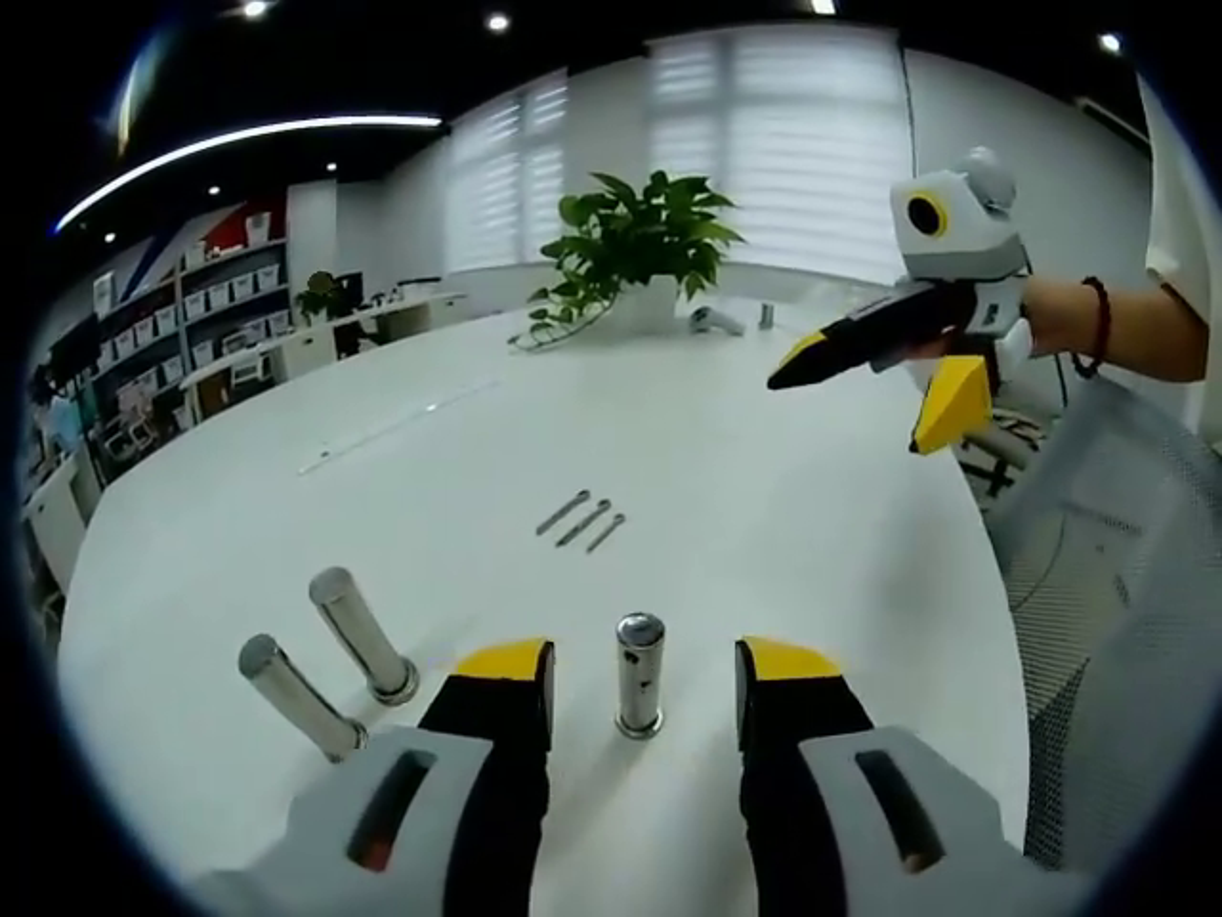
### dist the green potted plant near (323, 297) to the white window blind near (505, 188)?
~1790 mm

